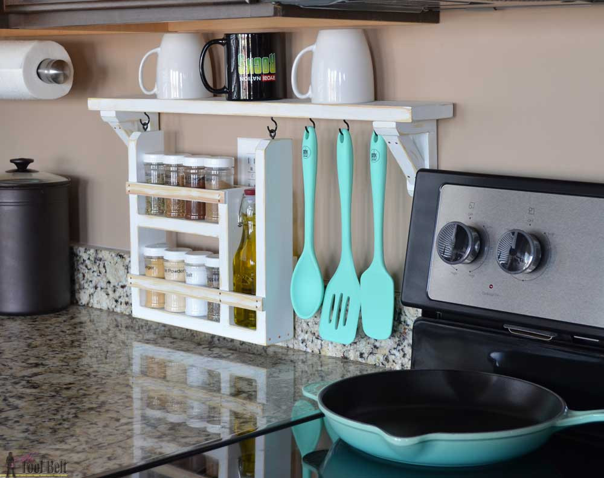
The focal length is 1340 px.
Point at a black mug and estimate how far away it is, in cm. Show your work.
Position in the image: (250, 66)
Opposite edges: (199, 61), (286, 71)
Size in pixels = √((286 − 199)² + (71 − 61)²) = 88 px
Physical size ≈ 12.3 cm
Depth = focal length × physical size ÷ size in pixels = 1340 × 12.3 ÷ 88 = 187.3 cm
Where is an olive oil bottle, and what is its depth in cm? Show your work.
Position in the image: (246, 258)
Opposite edges: (243, 326), (249, 188)
Size in pixels = √((249 − 243)² + (326 − 188)²) = 138 px
Physical size ≈ 20.6 cm
Depth = focal length × physical size ÷ size in pixels = 1340 × 20.6 ÷ 138 = 200.0 cm
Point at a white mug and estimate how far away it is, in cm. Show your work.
Position in the image: (338, 68)
Opposite edges: (318, 102), (361, 29)
Size in pixels = √((361 − 318)² + (102 − 29)²) = 85 px
Physical size ≈ 11.4 cm
Depth = focal length × physical size ÷ size in pixels = 1340 × 11.4 ÷ 85 = 179.7 cm
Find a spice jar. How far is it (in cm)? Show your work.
Position in the image: (175, 275)
Opposite edges: (174, 311), (175, 247)
Size in pixels = √((175 − 174)² + (311 − 247)²) = 64 px
Physical size ≈ 9.9 cm
Depth = focal length × physical size ÷ size in pixels = 1340 × 9.9 ÷ 64 = 207.3 cm
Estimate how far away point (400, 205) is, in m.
1.88
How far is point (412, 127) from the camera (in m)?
1.77
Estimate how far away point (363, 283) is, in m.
1.89
